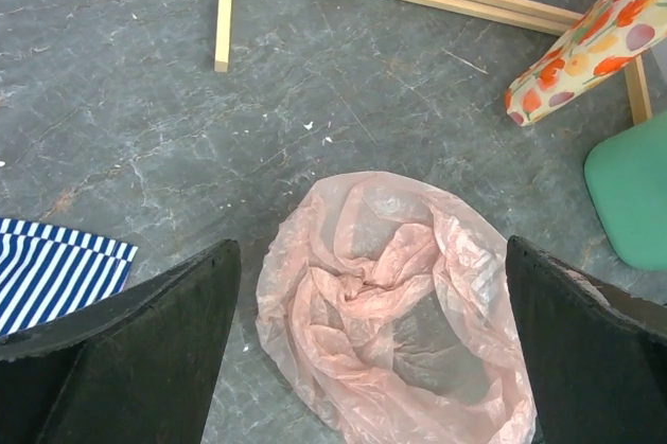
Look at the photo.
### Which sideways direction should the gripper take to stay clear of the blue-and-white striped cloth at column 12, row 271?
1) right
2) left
1

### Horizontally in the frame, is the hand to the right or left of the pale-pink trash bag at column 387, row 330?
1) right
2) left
2

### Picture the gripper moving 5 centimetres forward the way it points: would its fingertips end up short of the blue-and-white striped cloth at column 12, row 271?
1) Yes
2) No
1

